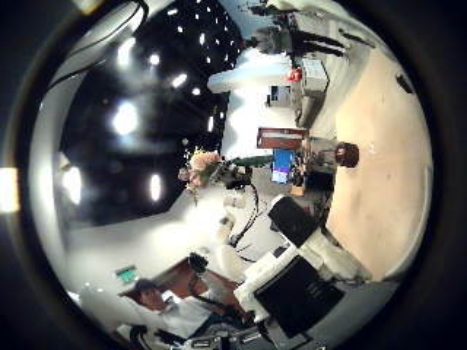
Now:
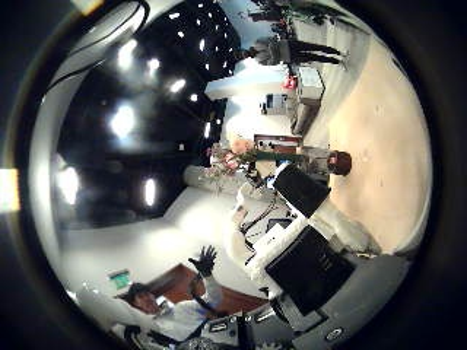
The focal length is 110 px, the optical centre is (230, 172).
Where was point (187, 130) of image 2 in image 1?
[190, 125]
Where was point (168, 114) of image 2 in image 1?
[169, 110]
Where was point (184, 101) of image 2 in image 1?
[186, 96]
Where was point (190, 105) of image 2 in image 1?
[192, 100]
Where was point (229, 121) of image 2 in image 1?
[233, 115]
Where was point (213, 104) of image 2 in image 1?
[216, 97]
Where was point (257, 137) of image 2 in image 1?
[262, 130]
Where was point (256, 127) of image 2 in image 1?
[260, 120]
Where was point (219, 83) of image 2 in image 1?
[221, 76]
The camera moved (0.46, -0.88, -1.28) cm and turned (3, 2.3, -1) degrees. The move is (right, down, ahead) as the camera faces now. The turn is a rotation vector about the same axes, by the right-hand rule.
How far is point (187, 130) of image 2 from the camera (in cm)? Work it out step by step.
Match in image 1: (190, 125)
Lens distortion: small
Corrected for the turn = (190, 125) rotated by (-3, -2.3, 1) degrees = (187, 130)
Disparity in x = 187 - 187 = 0 px, too small to triangulate
Depth: about 382.2 cm
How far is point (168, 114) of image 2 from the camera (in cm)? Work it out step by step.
Match in image 1: (169, 110)
Lens distortion: too large to triangulate
Depth: about 288.0 cm
